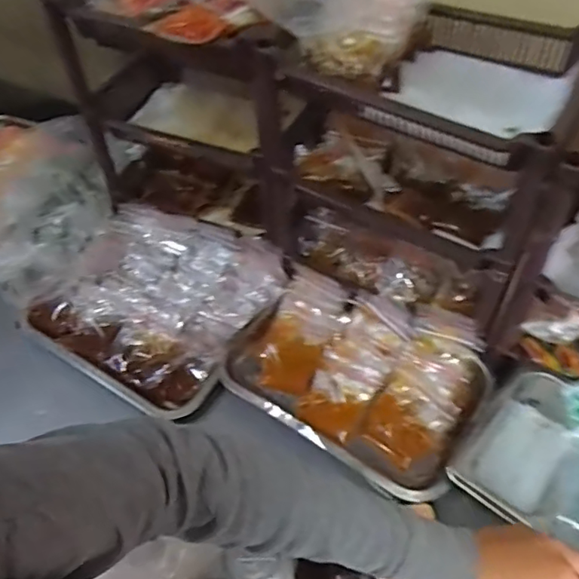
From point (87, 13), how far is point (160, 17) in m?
0.08

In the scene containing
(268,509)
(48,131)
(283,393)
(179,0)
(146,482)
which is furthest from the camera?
(48,131)

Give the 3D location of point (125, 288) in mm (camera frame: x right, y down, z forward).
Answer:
(-219, -2, 725)

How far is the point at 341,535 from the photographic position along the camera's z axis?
39.1 centimetres

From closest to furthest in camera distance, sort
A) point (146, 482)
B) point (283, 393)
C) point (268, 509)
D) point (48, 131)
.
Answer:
point (146, 482) < point (268, 509) < point (283, 393) < point (48, 131)

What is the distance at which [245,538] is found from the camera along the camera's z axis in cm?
40.1

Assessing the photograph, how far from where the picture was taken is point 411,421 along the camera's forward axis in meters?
0.60

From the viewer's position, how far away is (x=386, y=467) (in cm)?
59.5

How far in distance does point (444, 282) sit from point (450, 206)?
0.405 ft

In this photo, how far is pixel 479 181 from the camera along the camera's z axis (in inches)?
24.20

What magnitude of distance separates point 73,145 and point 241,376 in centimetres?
47.2

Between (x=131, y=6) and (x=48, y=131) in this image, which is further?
(x=48, y=131)

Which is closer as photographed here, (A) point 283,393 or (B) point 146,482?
(B) point 146,482

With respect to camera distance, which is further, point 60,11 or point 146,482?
point 60,11

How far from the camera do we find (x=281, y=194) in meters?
0.78

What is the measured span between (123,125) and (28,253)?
0.646 ft

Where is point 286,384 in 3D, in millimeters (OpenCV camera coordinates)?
(-4, 115, 657)

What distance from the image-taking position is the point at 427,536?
41.0 centimetres

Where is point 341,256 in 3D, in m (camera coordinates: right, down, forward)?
(0.072, -0.045, 0.748)

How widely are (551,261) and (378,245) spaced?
0.753ft

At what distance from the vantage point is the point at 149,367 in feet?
2.18

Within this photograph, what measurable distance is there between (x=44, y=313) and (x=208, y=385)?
25.4cm

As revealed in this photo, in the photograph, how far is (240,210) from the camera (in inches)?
32.82
